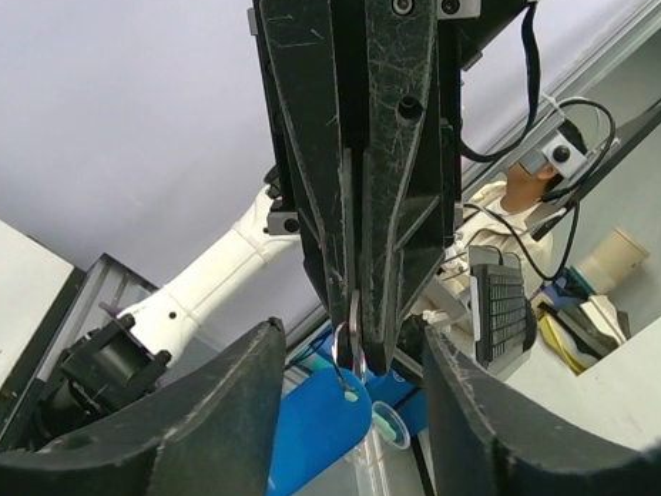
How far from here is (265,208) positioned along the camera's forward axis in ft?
1.800

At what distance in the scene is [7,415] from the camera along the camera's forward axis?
0.541m

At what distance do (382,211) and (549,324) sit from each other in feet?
9.211

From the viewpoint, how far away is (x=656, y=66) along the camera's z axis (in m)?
3.717

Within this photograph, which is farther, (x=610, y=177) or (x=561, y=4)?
(x=610, y=177)

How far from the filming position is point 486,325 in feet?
2.182

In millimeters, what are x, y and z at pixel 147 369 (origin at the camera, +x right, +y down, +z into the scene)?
(-163, 109, 508)

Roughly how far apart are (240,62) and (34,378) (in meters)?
0.425

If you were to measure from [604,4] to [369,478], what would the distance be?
770mm

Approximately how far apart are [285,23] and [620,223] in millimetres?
3420

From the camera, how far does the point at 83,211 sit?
0.779m

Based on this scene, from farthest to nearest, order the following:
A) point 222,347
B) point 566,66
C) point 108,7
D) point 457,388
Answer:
point 222,347 → point 566,66 → point 108,7 → point 457,388

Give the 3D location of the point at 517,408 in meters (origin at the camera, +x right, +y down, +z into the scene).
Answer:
(0.030, 0.026, 0.086)

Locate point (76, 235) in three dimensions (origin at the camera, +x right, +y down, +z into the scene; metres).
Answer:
(-0.349, -0.016, 0.795)

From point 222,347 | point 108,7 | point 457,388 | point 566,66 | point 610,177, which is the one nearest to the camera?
point 457,388

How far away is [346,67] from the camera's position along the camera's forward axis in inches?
7.40

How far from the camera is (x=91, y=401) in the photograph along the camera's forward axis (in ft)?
1.680

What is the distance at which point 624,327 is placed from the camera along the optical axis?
8.589 feet

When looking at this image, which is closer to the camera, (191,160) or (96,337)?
(96,337)

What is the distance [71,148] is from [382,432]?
2.290ft

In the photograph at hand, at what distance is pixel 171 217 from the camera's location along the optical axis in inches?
31.17

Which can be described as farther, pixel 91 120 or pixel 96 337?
pixel 91 120

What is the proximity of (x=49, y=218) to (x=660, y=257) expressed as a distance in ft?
9.613
